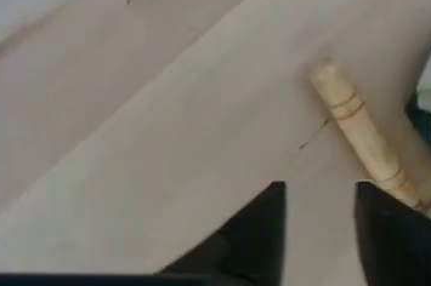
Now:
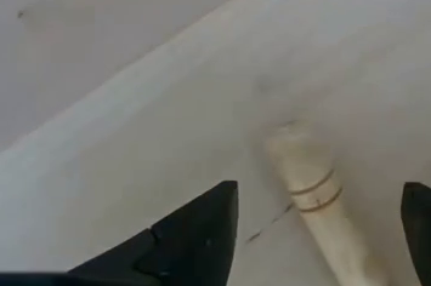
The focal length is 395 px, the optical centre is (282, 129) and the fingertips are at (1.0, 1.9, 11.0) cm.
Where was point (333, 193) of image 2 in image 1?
[358, 105]
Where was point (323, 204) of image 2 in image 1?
[353, 112]
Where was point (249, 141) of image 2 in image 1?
[296, 75]
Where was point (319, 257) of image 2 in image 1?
[350, 152]
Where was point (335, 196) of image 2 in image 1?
[360, 107]
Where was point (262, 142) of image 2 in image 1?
[307, 74]
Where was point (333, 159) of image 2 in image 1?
[354, 81]
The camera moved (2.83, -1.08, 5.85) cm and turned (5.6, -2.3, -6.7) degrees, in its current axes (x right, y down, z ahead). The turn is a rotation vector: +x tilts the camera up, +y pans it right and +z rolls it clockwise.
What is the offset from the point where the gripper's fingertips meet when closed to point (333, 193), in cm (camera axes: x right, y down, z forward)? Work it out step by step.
Match in image 1: (358, 105)
Lens distortion: small
Without the rotation = (358, 105) rotated by (-5.6, 2.3, 6.7) degrees = (375, 154)
Parallax in x = 375 - 333 = 42 px
Pixels from centre = 375 - 282 = 93 px
Depth = (focal length * move right - pixels from centre * move ahead) / parallax = (395 * 2.83 - 93 * 5.85) / 42 = (1117.85 - 544.05) / 42 = 573.8 / 42 = 13.7 cm
Right of the camera = (x - centre x) * depth / focal length = (333 - 282) * 13.7 / 395 = 1.8 cm
Down from the camera = (y - centre y) * depth / focal length = (193 - 129) * 13.7 / 395 = 2.2 cm
From the fingertips = (right, down, depth) - fingertips = (1.8, 2.2, 13.7) - (1.0, 1.9, 11.0) = (0.8, 0.3, 2.7) cm
Is that point where the fingertips would close? no
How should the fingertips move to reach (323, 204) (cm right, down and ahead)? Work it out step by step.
Match in image 1: (353, 112)
Lens distortion: small
Without the rotation = (353, 112) rotated by (-5.6, 2.3, 6.7) degrees = (369, 160)
Parallax in x = 369 - 323 = 46 px
Pixels from centre = 369 - 282 = 87 px
Depth = (focal length * move right - pixels from centre * move ahead) / parallax = (395 * 2.83 - 87 * 5.85) / 46 = (1117.85 - 508.95) / 46 = 608.9 / 46 = 13.2 cm
Right of the camera = (x - centre x) * depth / focal length = (323 - 282) * 13.2 / 395 = 1.4 cm
Down from the camera = (y - centre y) * depth / focal length = (204 - 129) * 13.2 / 395 = 2.5 cm
From the fingertips = (right, down, depth) - fingertips = (1.4, 2.5, 13.2) - (1.0, 1.9, 11.0) = (0.4, 0.6, 2.2) cm
Is that point where the fingertips would close? no
